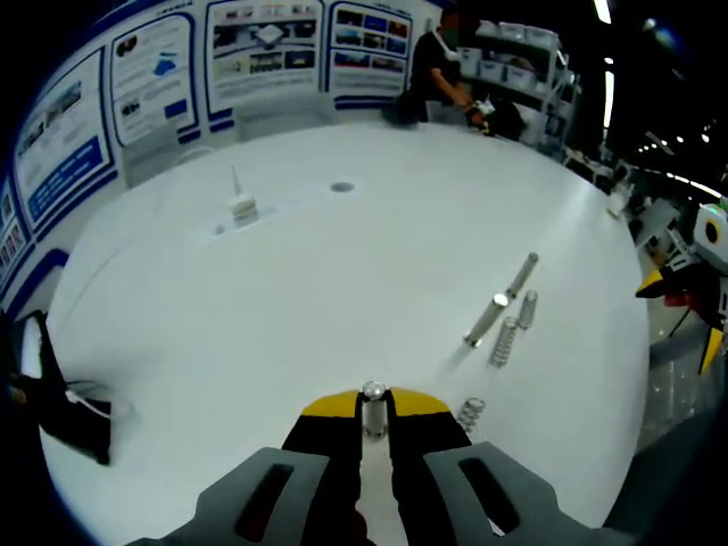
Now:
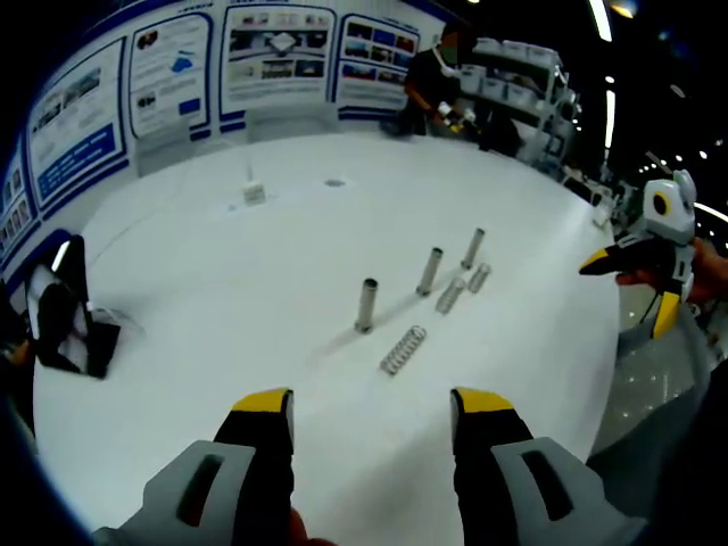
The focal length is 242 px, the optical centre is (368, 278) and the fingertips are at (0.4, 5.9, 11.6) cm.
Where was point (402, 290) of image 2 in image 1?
[446, 342]
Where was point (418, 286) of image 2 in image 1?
[466, 335]
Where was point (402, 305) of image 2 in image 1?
[448, 364]
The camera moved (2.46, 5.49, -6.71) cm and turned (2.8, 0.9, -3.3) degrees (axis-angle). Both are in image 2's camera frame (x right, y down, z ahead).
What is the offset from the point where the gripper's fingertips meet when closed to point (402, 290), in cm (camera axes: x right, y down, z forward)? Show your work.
Same point in image 1: (446, 342)
Lens distortion: small
Without the rotation = (446, 342) rotated by (-2.8, -0.9, 3.3) degrees = (439, 359)
Disparity in y = 359 − 290 = 69 px
Pixels from centre = 359 − 278 = 81 px
Depth = (focal length × move down − pixels from centre × move ahead) / disparity = (242 × 5.49 − 81 × (-6.71)) / 69 = (1328.58 − (-543.51)) / 69 = 1872.09 / 69 = 27.1 cm
Right of the camera = (x − centre x) × depth / focal length = (402 − 368) × 27.1 / 242 = 3.8 cm
Down from the camera = (y − centre y) × depth / focal length = (290 − 278) × 27.1 / 242 = 1.3 cm
Offset = (right, down, depth) − fingertips = (3.8, 1.3, 27.1) − (0.4, 5.9, 11.6) = (3.4, -4.6, 15.5) cm
Is that point where the fingertips would close? no
